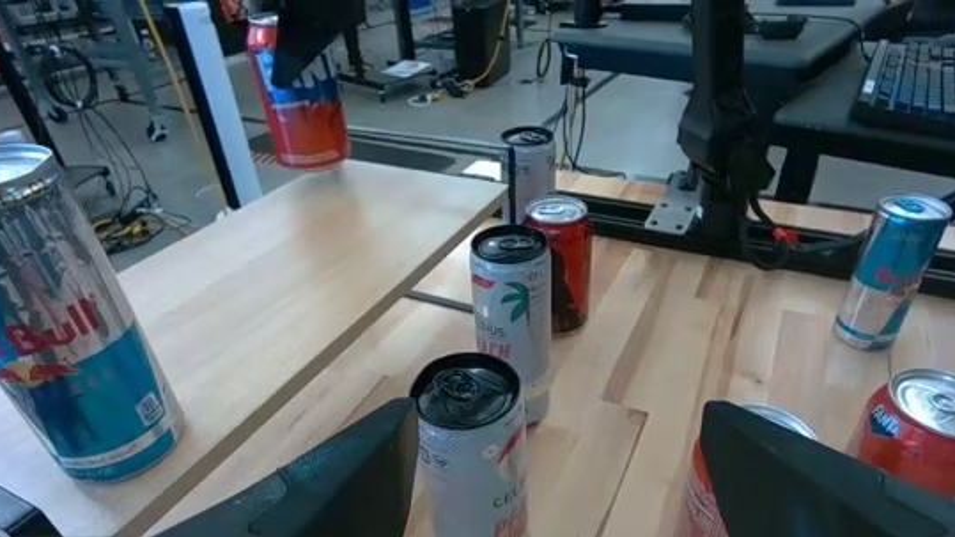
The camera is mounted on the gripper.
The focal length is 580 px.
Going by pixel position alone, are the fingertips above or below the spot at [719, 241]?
below

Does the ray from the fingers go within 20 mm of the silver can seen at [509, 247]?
nope

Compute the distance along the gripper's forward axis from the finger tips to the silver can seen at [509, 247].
29.4 cm

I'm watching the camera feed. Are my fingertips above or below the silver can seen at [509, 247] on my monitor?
below

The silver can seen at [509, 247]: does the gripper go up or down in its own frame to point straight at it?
down

